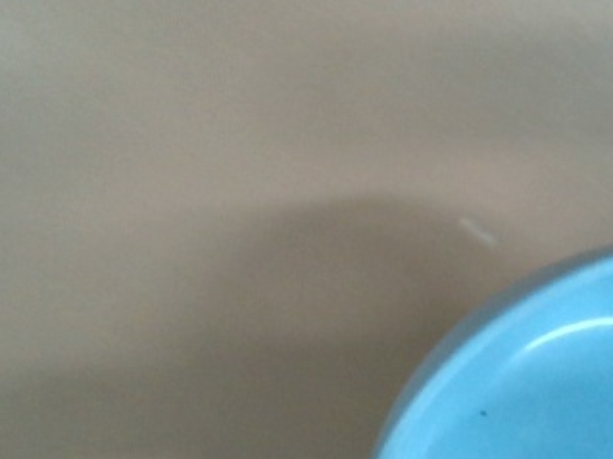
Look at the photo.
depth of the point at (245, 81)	21.9 centimeters
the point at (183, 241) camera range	22.8 centimeters
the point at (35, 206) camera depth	22.4 centimeters
